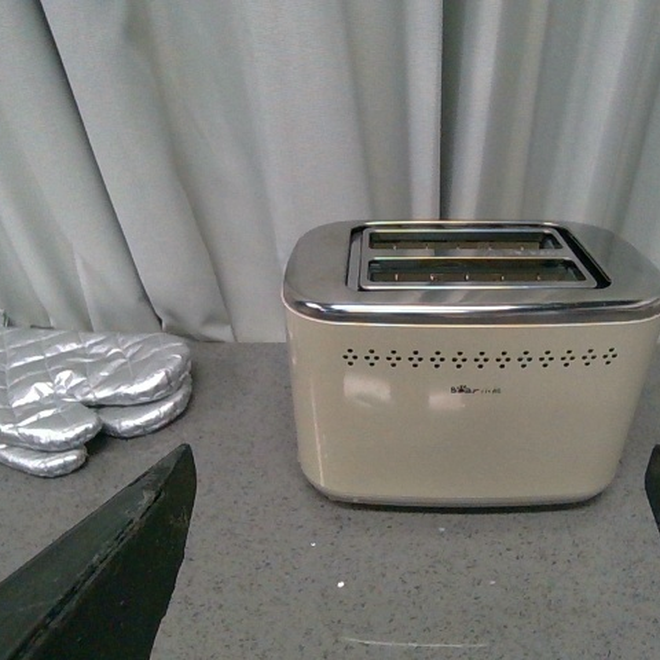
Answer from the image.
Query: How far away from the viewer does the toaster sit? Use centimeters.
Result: 33.6 cm.
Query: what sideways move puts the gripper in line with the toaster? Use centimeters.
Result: 5.5 cm to the right.
